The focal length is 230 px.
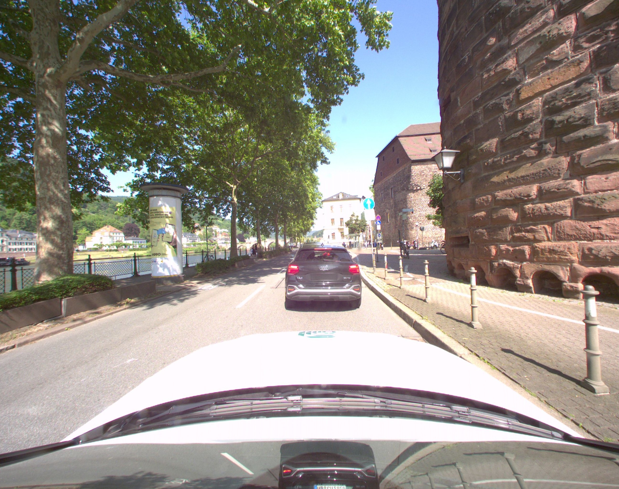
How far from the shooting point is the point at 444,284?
6569 mm

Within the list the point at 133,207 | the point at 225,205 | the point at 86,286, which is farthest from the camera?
the point at 225,205

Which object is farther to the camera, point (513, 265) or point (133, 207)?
point (133, 207)

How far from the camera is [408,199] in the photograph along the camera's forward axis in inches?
1579

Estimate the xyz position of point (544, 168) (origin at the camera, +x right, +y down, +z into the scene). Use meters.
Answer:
(4.73, -1.52, 4.74)

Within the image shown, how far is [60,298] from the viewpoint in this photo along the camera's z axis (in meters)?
5.25

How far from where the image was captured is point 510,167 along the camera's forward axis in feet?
17.4

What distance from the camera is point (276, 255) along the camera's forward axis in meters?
33.9

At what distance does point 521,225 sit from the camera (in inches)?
203

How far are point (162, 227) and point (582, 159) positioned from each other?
504 inches

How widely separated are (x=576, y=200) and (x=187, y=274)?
15301mm

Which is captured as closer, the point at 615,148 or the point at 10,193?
the point at 615,148

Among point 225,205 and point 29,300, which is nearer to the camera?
point 29,300

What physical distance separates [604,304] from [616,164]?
7.98 feet

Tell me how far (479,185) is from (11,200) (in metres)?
19.2

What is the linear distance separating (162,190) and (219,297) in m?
6.15

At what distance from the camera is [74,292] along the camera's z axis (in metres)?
5.55

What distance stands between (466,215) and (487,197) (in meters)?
0.78

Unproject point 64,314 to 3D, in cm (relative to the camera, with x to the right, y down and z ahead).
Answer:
(-574, 161, 533)

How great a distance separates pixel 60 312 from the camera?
5.24m

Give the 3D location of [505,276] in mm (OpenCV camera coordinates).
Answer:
(4828, 819, 5845)

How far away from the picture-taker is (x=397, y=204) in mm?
43675

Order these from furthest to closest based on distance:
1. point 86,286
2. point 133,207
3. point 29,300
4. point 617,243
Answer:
point 133,207
point 86,286
point 29,300
point 617,243
